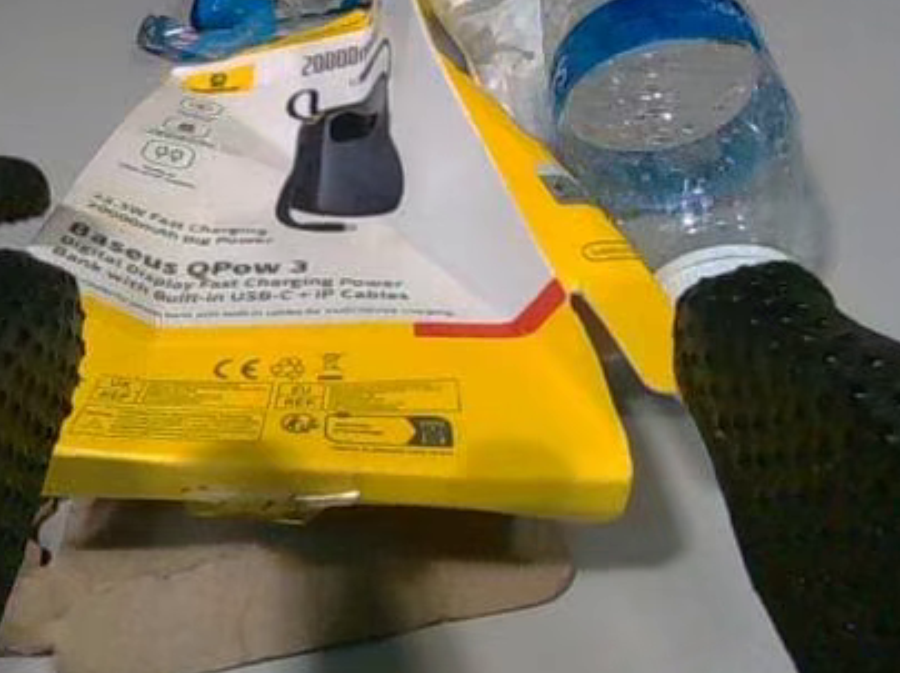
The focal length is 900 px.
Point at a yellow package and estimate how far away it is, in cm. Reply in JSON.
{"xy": [332, 265], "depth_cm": 18.7}
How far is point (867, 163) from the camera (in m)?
0.223
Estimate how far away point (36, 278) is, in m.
0.091
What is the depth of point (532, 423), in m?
0.137
